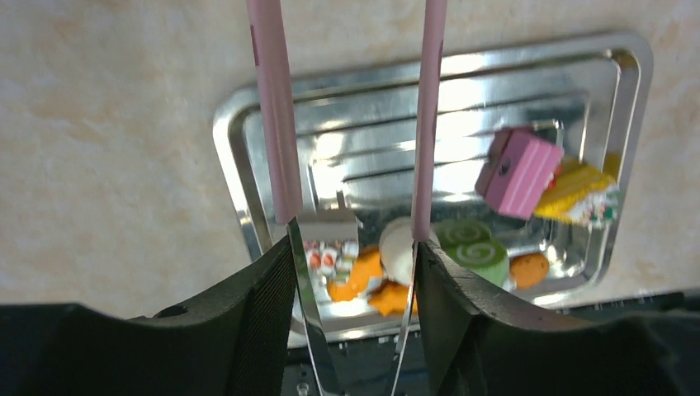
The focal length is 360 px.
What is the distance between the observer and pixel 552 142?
0.310 m

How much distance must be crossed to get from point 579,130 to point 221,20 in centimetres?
30.1

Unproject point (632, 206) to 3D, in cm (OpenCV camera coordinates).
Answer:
(27.5, 0.9, 35.0)

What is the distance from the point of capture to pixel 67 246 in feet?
1.006

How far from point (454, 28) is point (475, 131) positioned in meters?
0.083

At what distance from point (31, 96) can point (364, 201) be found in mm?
260

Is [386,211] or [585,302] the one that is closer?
[386,211]

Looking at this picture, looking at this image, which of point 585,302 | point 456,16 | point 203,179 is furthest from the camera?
point 585,302

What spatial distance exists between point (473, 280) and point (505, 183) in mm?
222

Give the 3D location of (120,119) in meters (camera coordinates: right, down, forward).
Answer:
(-0.177, -0.060, 0.267)

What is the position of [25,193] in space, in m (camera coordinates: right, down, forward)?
(-0.266, -0.004, 0.283)

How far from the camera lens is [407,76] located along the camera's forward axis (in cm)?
26.8

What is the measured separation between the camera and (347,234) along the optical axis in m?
0.304

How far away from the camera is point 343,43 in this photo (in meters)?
0.261

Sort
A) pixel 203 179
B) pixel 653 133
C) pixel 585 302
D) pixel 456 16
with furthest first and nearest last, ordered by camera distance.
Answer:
pixel 585 302
pixel 653 133
pixel 203 179
pixel 456 16

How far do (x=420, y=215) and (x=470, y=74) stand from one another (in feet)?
0.650

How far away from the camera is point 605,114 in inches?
11.92

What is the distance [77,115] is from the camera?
0.262 metres

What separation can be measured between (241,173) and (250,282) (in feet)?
0.682

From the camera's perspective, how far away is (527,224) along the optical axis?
1.131 ft

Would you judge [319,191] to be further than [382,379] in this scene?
No

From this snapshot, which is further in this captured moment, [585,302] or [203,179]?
[585,302]

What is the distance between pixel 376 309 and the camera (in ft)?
1.223
